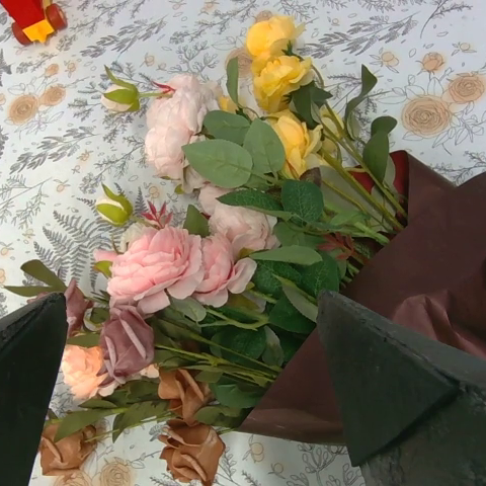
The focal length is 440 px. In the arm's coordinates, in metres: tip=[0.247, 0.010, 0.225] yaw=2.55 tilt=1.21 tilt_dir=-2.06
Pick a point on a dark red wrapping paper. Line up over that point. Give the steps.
Dark red wrapping paper: at (471, 278)
Spot straight below the gripper: (261, 349)
Gap right in the picture ~ 0.131 m
Gap up in the picture ~ 0.034 m
Picture right, in the arm's axes = (cos(yaw), sin(yaw)) = (cos(2.55), sin(2.55)) = (-0.830, 0.558)
Picture up, in the arm's axes = (-sin(yaw), cos(yaw)) = (-0.558, -0.830)
Move = gap right * picture right + gap up * picture up = 0.131 * (-0.830, 0.558) + 0.034 * (-0.558, -0.830) = (-0.128, 0.045) m
Goal = tip + move = (0.247, 0.010) + (-0.128, 0.045) = (0.119, 0.055) m
Length of the move = sqrt((-0.128)**2 + 0.045**2) = 0.136 m
Lined up to begin with (within 0.02 m)? 0.136 >= 0.02, so no
